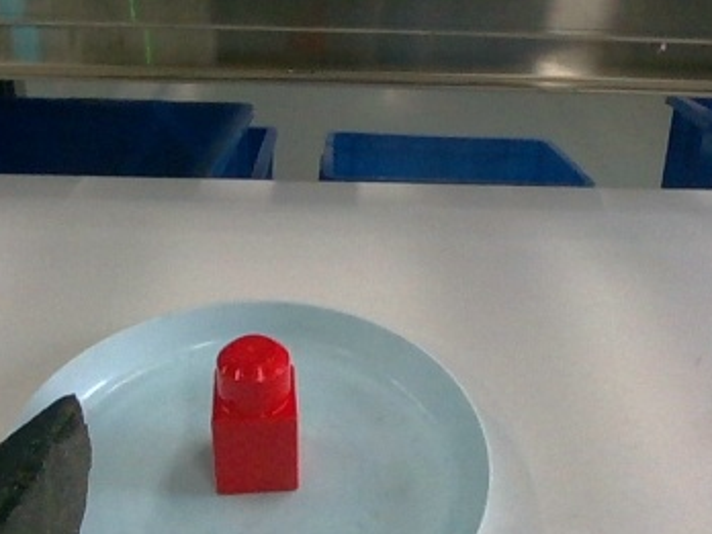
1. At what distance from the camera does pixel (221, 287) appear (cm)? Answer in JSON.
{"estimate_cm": 43.3}
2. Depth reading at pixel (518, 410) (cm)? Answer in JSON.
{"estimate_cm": 36.0}
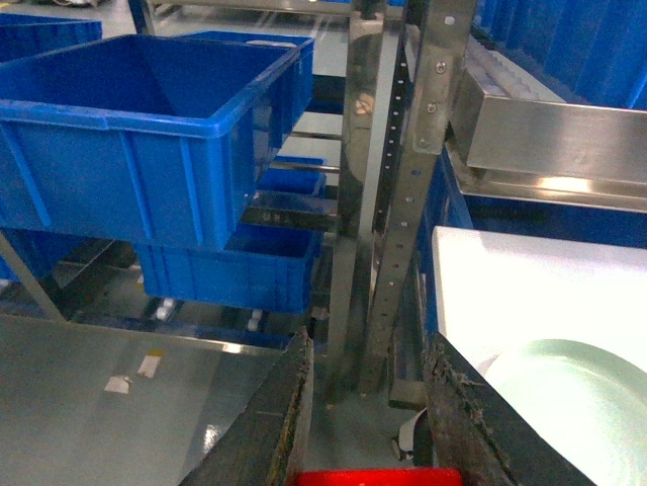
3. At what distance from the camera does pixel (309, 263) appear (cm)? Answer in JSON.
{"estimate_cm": 92.9}
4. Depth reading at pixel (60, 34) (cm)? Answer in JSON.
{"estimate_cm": 102.6}
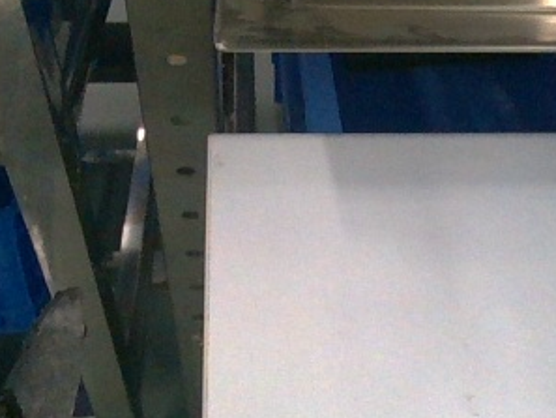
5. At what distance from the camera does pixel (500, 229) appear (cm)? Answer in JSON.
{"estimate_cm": 31.9}
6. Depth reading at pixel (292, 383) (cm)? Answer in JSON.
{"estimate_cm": 27.1}
